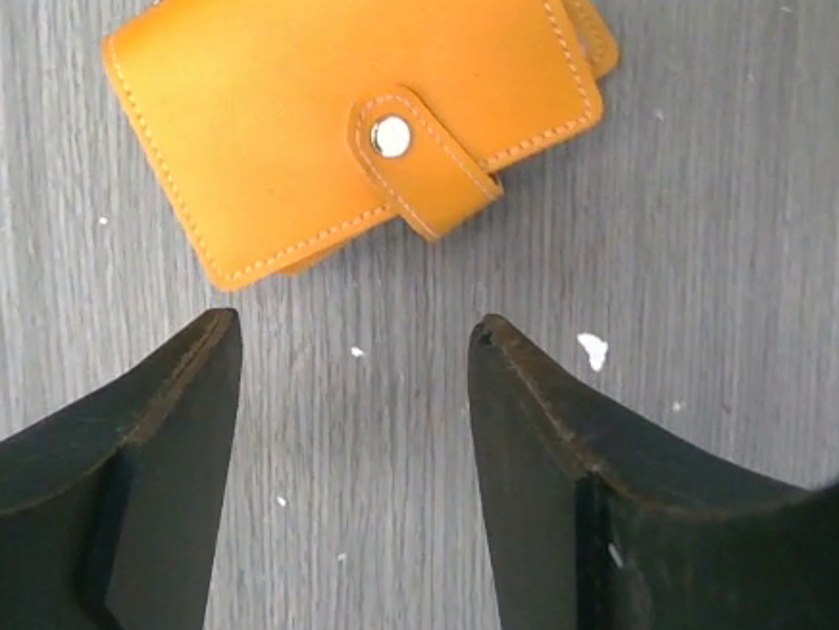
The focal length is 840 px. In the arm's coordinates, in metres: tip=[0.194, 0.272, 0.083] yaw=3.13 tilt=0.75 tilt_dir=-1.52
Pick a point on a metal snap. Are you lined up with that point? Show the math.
Metal snap: at (389, 133)
Going straight down, the gripper lands at: (369, 264)
Offset right in the image ~ 0.007 m
Offset up in the image ~ 0.035 m
Image right, in the arm's axes = (cos(yaw), sin(yaw)) = (cos(3.13), sin(3.13)) = (-1.000, 0.012)
Image up, in the arm's axes = (-sin(yaw), cos(yaw)) = (-0.012, -1.000)
Move = offset right * image right + offset up * image up = 0.007 * (-1.000, 0.012) + 0.035 * (-0.012, -1.000) = (-0.007, -0.035) m
Goal = tip + move = (0.194, 0.272) + (-0.007, -0.035) = (0.187, 0.237) m
Length of the move = sqrt((-0.007)**2 + (-0.035)**2) = 0.036 m
Lined up (within 0.02 m)? 0.036 >= 0.02, so no
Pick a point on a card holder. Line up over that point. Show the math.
Card holder: at (383, 54)
Going straight down, the gripper lands at: (369, 264)
Offset right in the image ~ 0.004 m
Offset up in the image ~ 0.053 m
Image right, in the arm's axes = (cos(yaw), sin(yaw)) = (cos(3.13), sin(3.13)) = (-1.000, 0.012)
Image up, in the arm's axes = (-sin(yaw), cos(yaw)) = (-0.012, -1.000)
Move = offset right * image right + offset up * image up = 0.004 * (-1.000, 0.012) + 0.053 * (-0.012, -1.000) = (-0.005, -0.053) m
Goal = tip + move = (0.194, 0.272) + (-0.005, -0.053) = (0.189, 0.219) m
Length of the move = sqrt((-0.005)**2 + (-0.053)**2) = 0.053 m
Lined up before the move (within 0.02 m)? 0.053 >= 0.02, so no
